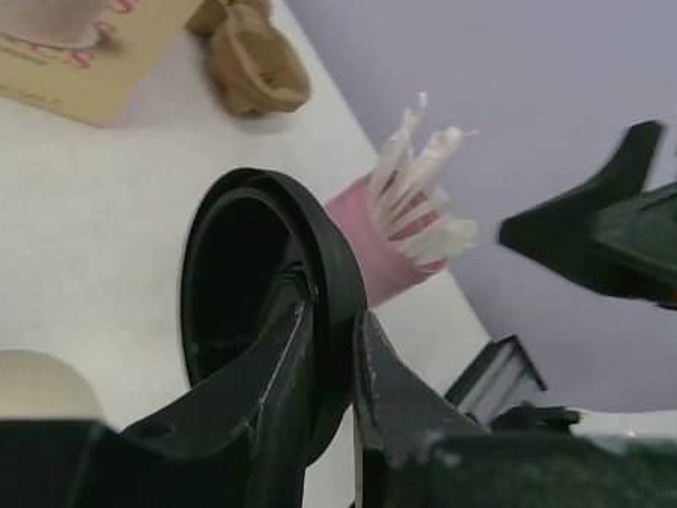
Q1. What's the camera's distance to point column 525, row 134? In cm, please.
A1. 78.8 centimeters.

Q2. I'd like the distance from the camera to point column 211, row 32. In cm, please.
A2. 67.8 centimeters.

Q3. Range to point column 298, row 296? In cm, please.
A3. 17.5 centimeters.

Q4. depth from camera for point column 128, row 338
In cm, please.
A4. 44.3 centimeters.

